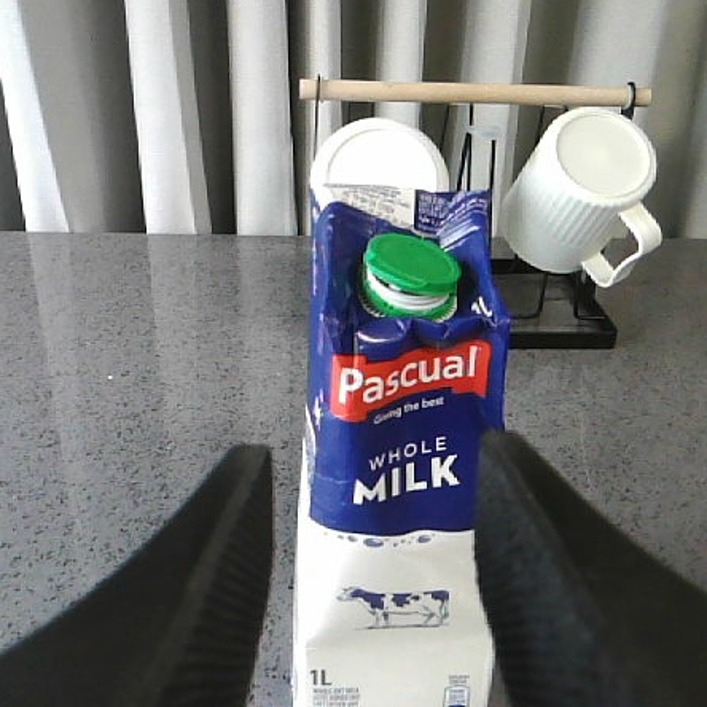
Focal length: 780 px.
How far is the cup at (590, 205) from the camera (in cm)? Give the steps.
Real size ~ 11.5 cm
Edges: (551, 271), (638, 128)
Size in the image = sqrt((638 - 551)**2 + (271 - 128)**2) = 167 px
Distance = focal length * real size / size in the image = 780 * 11.5 / 167 = 53.7 cm
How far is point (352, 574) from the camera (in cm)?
25.6
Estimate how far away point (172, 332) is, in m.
0.56
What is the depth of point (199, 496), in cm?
9.6
